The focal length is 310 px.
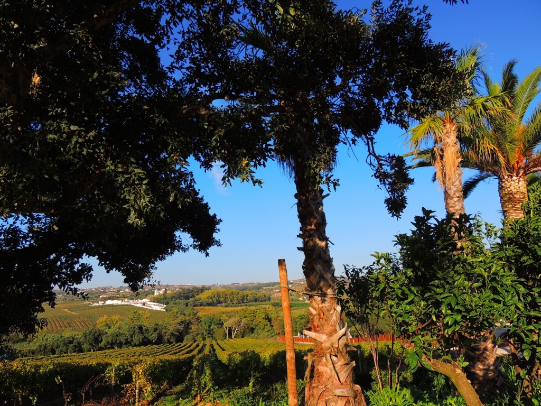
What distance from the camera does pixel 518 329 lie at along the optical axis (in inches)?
149

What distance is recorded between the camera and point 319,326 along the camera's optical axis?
5.05 meters

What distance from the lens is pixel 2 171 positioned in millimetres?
3525

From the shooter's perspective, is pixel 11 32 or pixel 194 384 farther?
pixel 194 384

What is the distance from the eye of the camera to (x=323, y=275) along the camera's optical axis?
5.21 m

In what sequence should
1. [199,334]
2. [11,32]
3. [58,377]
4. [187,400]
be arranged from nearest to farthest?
[11,32] → [187,400] → [58,377] → [199,334]

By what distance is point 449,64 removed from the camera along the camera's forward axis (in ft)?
17.4

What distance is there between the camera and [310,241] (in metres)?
5.39

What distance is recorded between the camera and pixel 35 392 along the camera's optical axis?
1475 centimetres

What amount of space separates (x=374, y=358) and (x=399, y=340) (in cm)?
85

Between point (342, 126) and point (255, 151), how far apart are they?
295cm

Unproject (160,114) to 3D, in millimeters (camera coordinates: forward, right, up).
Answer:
(4383, -1534, 1238)

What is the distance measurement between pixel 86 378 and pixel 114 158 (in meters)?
20.0

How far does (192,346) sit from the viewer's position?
2060 inches

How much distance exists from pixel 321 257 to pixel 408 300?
1.58m

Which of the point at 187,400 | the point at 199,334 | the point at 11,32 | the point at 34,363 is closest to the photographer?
the point at 11,32

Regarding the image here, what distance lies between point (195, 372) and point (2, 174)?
12.3m

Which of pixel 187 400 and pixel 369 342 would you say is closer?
pixel 369 342

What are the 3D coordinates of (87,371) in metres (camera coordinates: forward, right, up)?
(18.72, -10.91, -10.09)

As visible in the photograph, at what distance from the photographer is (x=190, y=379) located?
609 inches

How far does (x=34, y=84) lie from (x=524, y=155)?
1271 cm

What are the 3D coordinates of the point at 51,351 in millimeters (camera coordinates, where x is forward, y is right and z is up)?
(47406, -33136, -22424)

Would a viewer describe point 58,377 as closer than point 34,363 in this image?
Yes
